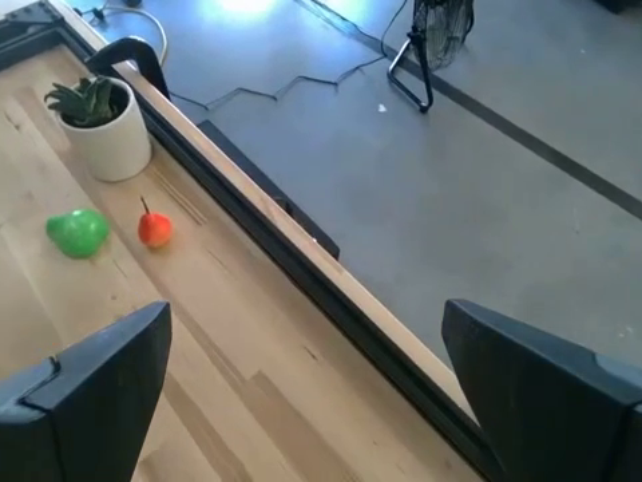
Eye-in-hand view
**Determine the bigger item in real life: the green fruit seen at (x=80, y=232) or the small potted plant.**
The small potted plant

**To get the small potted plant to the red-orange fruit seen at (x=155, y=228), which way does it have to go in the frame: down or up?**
Down

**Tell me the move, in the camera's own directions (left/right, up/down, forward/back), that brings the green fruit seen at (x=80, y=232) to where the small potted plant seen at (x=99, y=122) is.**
1.2 centimetres to the right / 10.5 centimetres up / 1.3 centimetres forward

